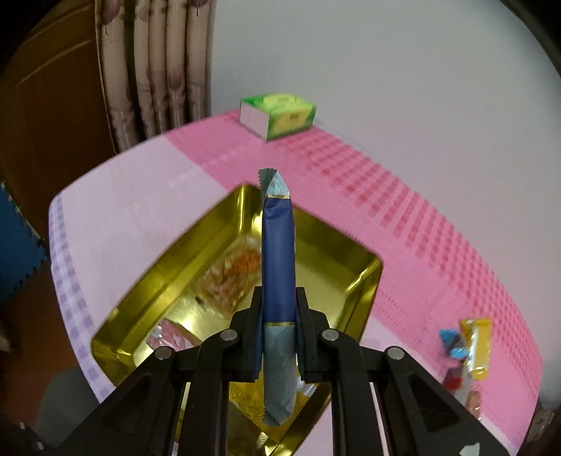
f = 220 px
**Question:** Need the camera-distance difference: the spot at pixel (339, 236) minus the spot at pixel (285, 225).
**Answer:** 11.4 centimetres.

**Question:** how far apart the spot at pixel (217, 275) and the spot at pixel (339, 236)
**Answer:** 12.8 centimetres.

**Question:** which is nearer, the spot at pixel (261, 78) or the spot at pixel (231, 255)
**Answer:** The spot at pixel (231, 255).

